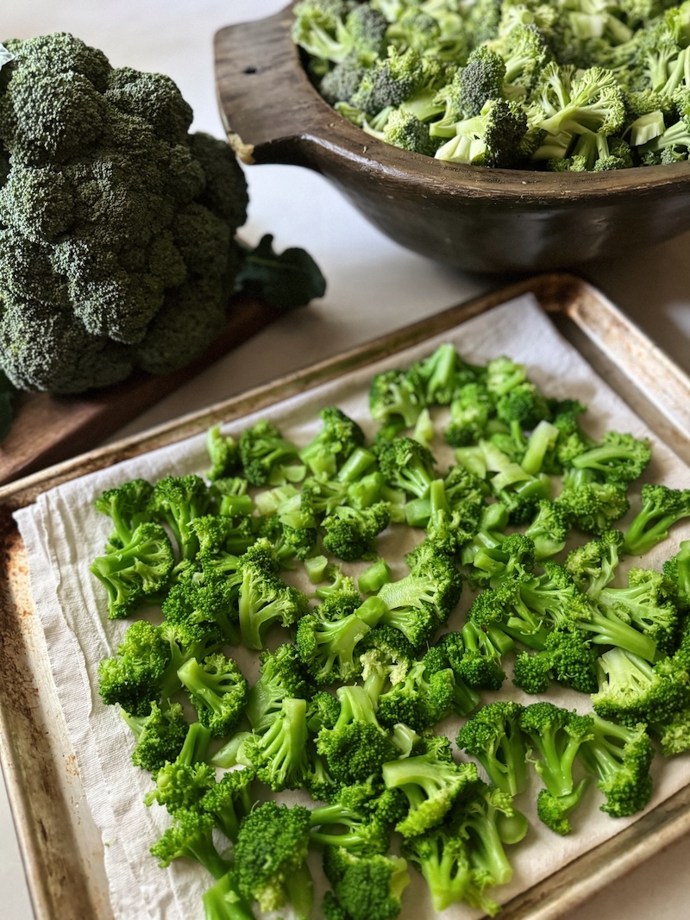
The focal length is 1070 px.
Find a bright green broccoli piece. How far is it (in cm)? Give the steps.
Position in the image: (428, 785)
Edge pixels: (402, 835), (449, 741)
Apparent size = √((449 − 402)² + (835 − 741)²) = 105 px
Actual size ≈ 4.4 cm
Distance = focal length × actual size ÷ apparent size = 1070 × 4.4 ÷ 105 = 44.8 cm
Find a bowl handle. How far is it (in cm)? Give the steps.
Position in the image: (266, 92)
Edge pixels: (249, 22), (283, 162)
Apparent size = √((283 − 249)² + (162 − 22)²) = 144 px
Actual size ≈ 7.8 cm
Distance = focal length × actual size ÷ apparent size = 1070 × 7.8 ÷ 144 = 58.0 cm
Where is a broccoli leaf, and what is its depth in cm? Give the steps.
Position in the image: (279, 275)
Edge pixels: (241, 264), (325, 289)
Apparent size = √((325 − 241)² + (289 − 264)²) = 88 px
Actual size ≈ 5.2 cm
Distance = focal length × actual size ÷ apparent size = 1070 × 5.2 ÷ 88 = 63.2 cm
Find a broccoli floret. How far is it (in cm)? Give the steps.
Position in the image: (265, 596)
Edge pixels: (260, 539), (263, 647)
Apparent size = √((263 − 260)² + (647 − 539)²) = 108 px
Actual size ≈ 5.1 cm
Distance = focal length × actual size ÷ apparent size = 1070 × 5.1 ÷ 108 = 50.5 cm
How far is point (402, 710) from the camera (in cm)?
47.2
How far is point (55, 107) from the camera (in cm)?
51.0
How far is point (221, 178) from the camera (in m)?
0.589
